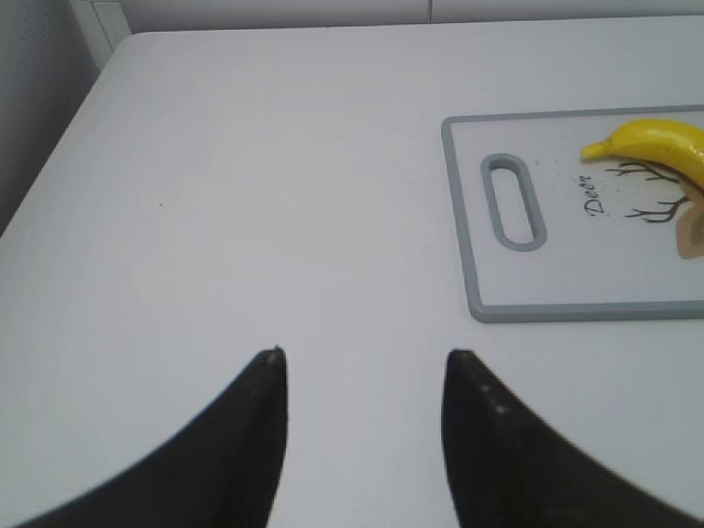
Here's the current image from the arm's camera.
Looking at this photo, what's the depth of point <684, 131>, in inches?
Roughly 17.4 in.
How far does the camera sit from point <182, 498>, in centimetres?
Roughly 6.5 cm.
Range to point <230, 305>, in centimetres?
Roughly 39.9 cm.
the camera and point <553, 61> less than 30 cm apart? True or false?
False.
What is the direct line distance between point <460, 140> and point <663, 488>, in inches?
Roughly 12.4 in.
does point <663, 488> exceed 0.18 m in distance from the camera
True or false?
True.
